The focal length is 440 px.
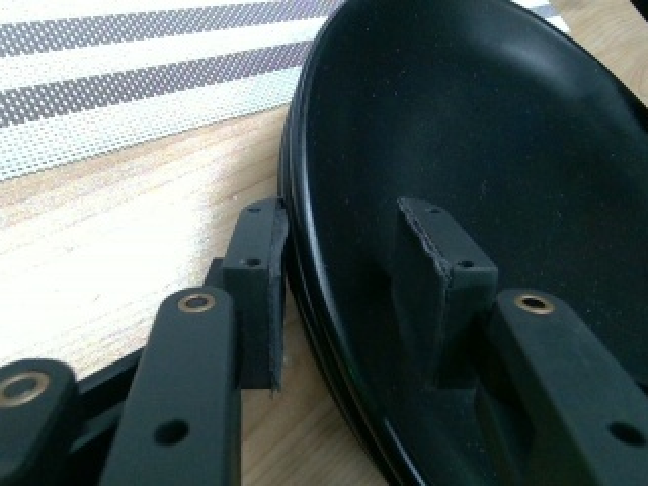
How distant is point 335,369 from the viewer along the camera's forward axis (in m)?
0.087

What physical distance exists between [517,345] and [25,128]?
0.128m

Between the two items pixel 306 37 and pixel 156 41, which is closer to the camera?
pixel 156 41

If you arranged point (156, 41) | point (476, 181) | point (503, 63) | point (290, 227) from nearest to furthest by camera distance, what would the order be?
point (290, 227) → point (156, 41) → point (476, 181) → point (503, 63)

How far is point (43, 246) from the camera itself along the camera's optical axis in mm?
106

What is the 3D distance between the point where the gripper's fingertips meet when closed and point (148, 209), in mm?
60

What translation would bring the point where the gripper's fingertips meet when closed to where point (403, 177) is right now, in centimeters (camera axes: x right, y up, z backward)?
(2.0, 2.9, -3.6)

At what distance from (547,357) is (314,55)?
3.80 inches

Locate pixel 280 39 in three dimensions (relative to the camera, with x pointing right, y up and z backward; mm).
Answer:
(-18, 82, -176)

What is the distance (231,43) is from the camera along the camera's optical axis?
16.2cm

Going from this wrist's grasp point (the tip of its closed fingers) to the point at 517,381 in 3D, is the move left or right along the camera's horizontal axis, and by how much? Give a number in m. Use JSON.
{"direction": "right", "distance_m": 0.021}

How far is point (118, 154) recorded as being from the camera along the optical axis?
0.125 m

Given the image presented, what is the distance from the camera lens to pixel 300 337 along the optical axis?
0.398ft

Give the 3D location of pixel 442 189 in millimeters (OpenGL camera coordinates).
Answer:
(43, 19, -160)

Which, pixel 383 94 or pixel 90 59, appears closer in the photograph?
pixel 90 59

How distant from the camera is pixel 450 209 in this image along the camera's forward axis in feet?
0.520

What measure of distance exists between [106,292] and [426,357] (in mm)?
79

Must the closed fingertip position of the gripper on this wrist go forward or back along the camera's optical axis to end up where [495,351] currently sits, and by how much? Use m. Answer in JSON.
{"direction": "back", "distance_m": 0.040}

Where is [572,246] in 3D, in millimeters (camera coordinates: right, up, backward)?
(100, -1, -180)

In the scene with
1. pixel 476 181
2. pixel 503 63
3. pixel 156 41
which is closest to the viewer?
pixel 156 41

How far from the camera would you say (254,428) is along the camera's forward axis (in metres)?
0.114

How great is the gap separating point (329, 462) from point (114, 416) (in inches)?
2.94

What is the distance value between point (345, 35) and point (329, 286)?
90 mm

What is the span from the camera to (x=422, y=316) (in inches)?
3.50

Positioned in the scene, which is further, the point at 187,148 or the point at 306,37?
the point at 306,37

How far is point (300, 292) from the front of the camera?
9.2 cm
